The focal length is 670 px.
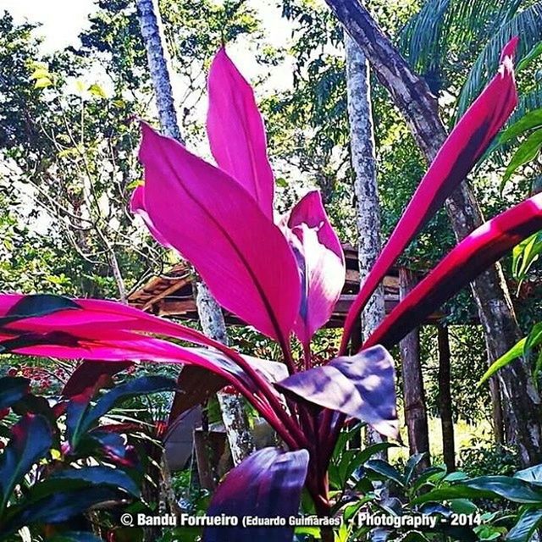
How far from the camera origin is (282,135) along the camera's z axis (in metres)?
9.75

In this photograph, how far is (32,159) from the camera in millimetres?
8367

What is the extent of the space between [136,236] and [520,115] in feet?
11.2

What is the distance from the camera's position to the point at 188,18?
29.7 ft

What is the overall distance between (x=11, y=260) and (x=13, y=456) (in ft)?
20.6

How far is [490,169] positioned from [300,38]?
2.79m

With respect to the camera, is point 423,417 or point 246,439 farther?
point 423,417

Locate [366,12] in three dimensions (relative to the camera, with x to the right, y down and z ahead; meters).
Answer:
(0.37, -1.01, 2.63)

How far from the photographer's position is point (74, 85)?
3.59 m

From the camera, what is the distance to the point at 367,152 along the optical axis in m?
3.42

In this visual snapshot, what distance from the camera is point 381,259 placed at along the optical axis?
59 centimetres

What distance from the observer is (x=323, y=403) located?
0.37 metres

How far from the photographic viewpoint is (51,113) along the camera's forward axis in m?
8.08

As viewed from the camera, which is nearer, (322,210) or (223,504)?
(223,504)

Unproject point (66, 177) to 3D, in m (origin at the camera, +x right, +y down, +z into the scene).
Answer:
(-2.19, -1.00, 7.22)

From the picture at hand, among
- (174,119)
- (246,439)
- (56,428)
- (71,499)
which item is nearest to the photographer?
(71,499)

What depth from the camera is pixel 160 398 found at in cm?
214

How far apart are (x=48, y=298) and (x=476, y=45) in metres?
8.14

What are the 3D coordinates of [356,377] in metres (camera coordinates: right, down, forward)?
(0.05, 0.06, 0.41)

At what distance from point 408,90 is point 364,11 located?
0.47m

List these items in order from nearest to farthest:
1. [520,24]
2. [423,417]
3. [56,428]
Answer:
[56,428], [423,417], [520,24]

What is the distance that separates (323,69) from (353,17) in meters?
5.86

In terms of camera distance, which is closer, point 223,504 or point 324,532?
point 223,504
